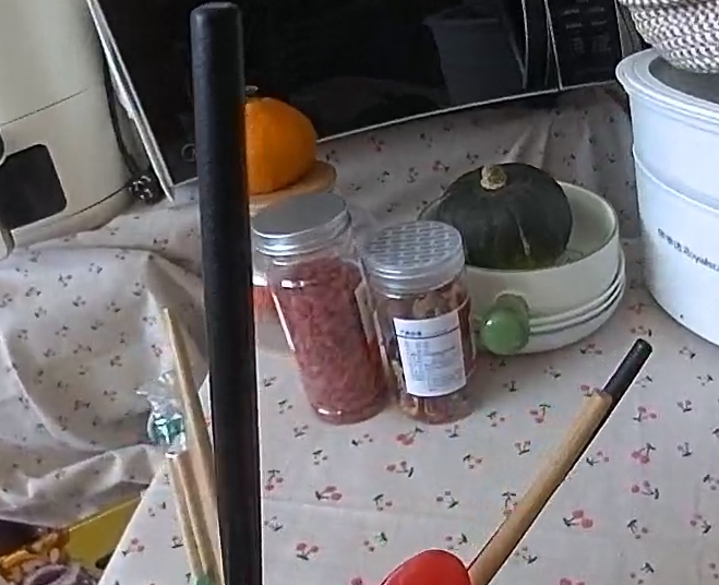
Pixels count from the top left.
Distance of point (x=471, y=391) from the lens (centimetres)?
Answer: Around 45.2 cm.
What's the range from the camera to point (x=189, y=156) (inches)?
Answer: Around 22.4 in.
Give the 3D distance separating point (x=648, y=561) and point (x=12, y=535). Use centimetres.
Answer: Around 67.9 cm.
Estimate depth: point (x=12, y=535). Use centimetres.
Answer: Around 66.9 cm.
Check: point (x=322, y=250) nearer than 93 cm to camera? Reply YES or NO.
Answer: YES.
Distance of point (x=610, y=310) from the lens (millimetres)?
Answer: Around 462 mm.
